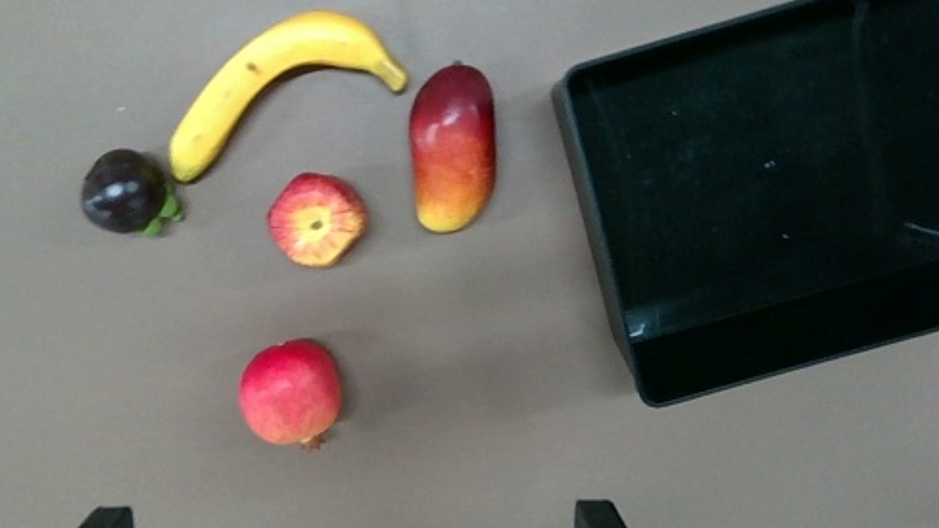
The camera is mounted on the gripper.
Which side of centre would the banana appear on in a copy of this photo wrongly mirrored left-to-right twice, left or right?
left

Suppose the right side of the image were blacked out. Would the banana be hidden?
no

